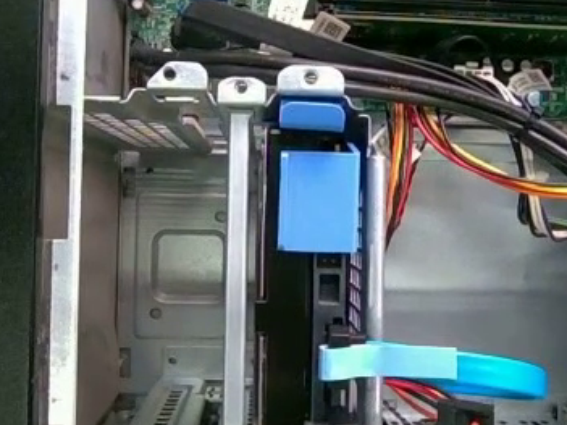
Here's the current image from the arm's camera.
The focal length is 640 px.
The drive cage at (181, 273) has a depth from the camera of 317 mm.
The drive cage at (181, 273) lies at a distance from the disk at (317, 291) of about 159 mm.
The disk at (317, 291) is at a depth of 170 mm.
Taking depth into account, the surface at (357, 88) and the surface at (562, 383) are 200 mm apart.
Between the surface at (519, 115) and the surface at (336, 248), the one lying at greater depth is the surface at (519, 115).
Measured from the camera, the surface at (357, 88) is 235 mm away.
